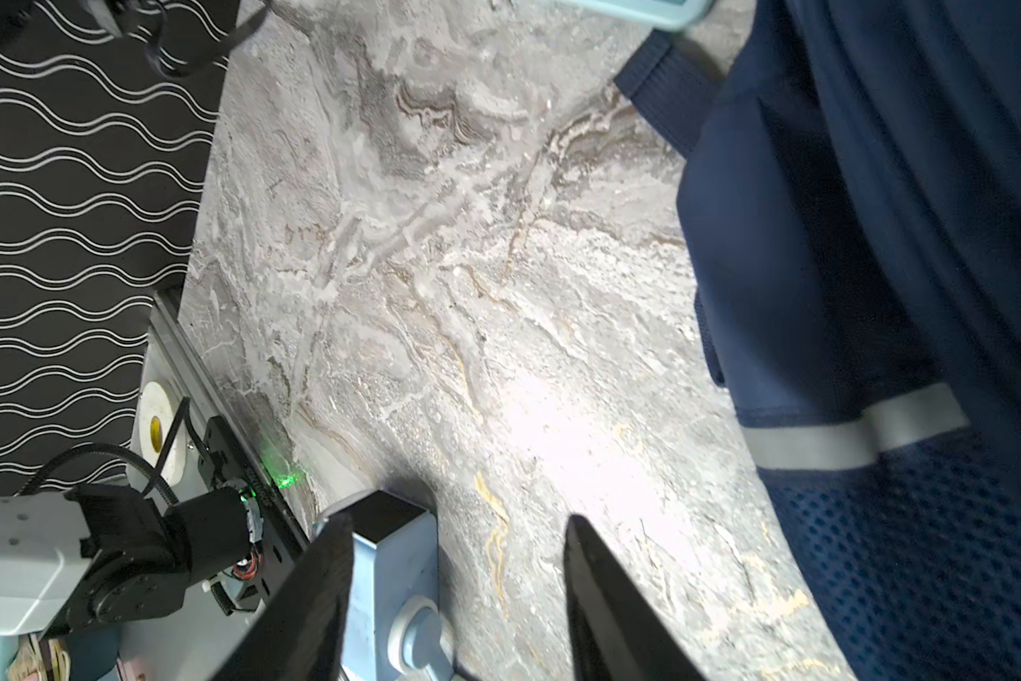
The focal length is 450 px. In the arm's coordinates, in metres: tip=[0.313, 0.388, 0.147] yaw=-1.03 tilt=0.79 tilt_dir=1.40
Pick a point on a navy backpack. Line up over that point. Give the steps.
Navy backpack: at (915, 173)
Where the gripper would land: (645, 417)
Error right in the picture: about 0.078 m
Error up in the picture: about 0.078 m
Picture right, in the arm's axes = (cos(yaw), sin(yaw)) = (cos(-1.03), sin(-1.03)) = (0.515, -0.857)
Picture up, in the arm's axes = (-sin(yaw), cos(yaw)) = (0.857, 0.515)
Move = error right * picture right + error up * picture up = 0.078 * (0.515, -0.857) + 0.078 * (0.857, 0.515) = (0.107, -0.027) m
New position = tip + move = (0.313, 0.388) + (0.107, -0.027) = (0.420, 0.361) m
Length of the move = sqrt(0.107^2 + (-0.027)^2) = 0.110 m
Lined up already (within 0.02 m)? 0.110 >= 0.02, so no
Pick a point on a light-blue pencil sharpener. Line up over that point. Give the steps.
Light-blue pencil sharpener: at (392, 577)
Where the gripper would land: (645, 417)
Error right in the picture: about -0.125 m
Error up in the picture: about -0.096 m
Picture right, in the arm's axes = (cos(yaw), sin(yaw)) = (cos(-1.03), sin(-1.03)) = (0.515, -0.857)
Picture up, in the arm's axes = (-sin(yaw), cos(yaw)) = (0.857, 0.515)
Move = error right * picture right + error up * picture up = -0.125 * (0.515, -0.857) + (-0.096) * (0.857, 0.515) = (-0.147, 0.058) m
New position = tip + move = (0.313, 0.388) + (-0.147, 0.058) = (0.166, 0.446) m
Length of the move = sqrt((-0.147)^2 + 0.058^2) = 0.158 m
Lined up already (within 0.02 m)? 0.158 >= 0.02, so no
